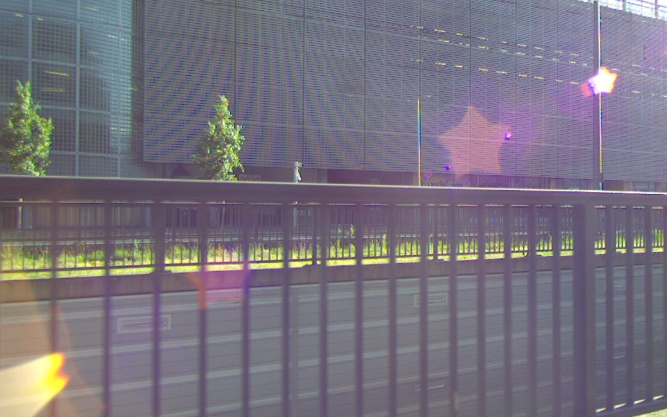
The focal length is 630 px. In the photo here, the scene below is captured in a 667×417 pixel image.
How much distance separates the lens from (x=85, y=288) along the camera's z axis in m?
9.05

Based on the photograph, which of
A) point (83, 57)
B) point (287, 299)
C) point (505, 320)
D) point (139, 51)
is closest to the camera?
point (287, 299)

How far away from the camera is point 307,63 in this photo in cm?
4885

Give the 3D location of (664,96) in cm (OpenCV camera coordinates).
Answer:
(3679, -1190, 6747)

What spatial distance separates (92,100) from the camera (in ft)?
138

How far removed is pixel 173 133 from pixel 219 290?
39.7 m

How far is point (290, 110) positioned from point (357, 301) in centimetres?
3999

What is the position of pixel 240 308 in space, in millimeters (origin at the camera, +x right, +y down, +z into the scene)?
(-1419, 1491, 9963)

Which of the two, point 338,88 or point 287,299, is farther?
point 338,88

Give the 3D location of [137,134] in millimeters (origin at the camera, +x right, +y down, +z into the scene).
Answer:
(-13346, -4855, 44331)

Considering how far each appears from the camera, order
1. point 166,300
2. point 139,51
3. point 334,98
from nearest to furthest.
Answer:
point 166,300, point 139,51, point 334,98

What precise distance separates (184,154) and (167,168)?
2.34m

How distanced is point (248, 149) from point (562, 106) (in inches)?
1302

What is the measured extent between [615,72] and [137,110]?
4782cm

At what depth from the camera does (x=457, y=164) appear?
181ft

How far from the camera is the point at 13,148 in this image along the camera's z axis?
3021cm

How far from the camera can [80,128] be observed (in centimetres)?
4155

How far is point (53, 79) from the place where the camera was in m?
40.6

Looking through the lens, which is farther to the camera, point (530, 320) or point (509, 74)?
point (509, 74)

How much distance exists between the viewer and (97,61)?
42.3 m

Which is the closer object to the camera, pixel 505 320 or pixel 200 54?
pixel 505 320

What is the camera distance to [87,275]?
9.02 m

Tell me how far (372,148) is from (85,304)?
1765 inches
